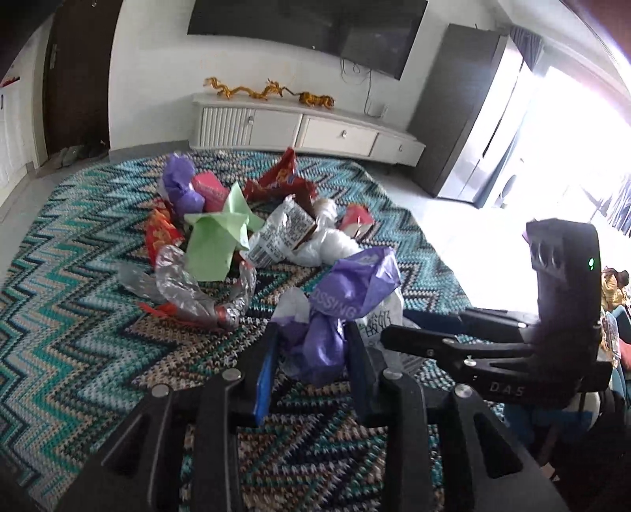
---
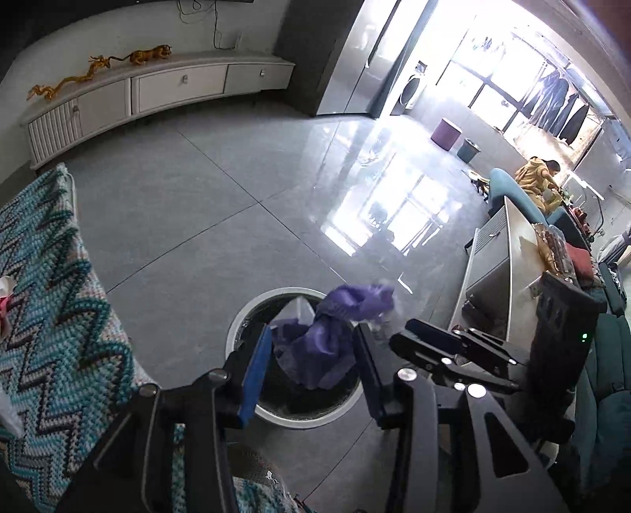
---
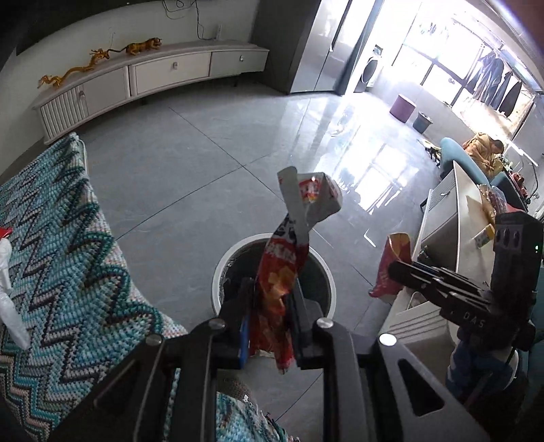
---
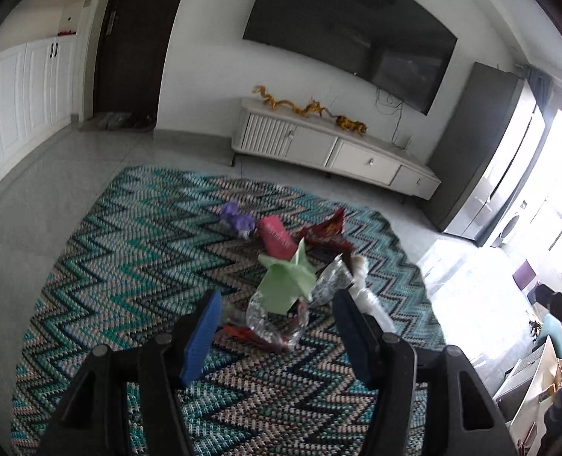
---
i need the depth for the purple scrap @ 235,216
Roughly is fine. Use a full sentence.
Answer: The purple scrap @ 235,216 has a depth from the camera of 0.31 m.
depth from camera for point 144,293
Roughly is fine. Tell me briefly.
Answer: Looking through the camera, point 144,293 is about 0.22 m away.
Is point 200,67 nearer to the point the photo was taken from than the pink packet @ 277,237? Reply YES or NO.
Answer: NO
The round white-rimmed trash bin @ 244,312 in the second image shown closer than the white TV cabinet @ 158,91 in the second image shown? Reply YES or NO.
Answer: YES
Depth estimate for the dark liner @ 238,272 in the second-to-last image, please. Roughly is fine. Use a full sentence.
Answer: Along the camera's viewing axis, the dark liner @ 238,272 in the second-to-last image is 0.46 m out.
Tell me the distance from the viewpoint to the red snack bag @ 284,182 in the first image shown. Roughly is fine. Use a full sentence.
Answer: The z-distance from the camera to the red snack bag @ 284,182 in the first image shown is 0.26 m.
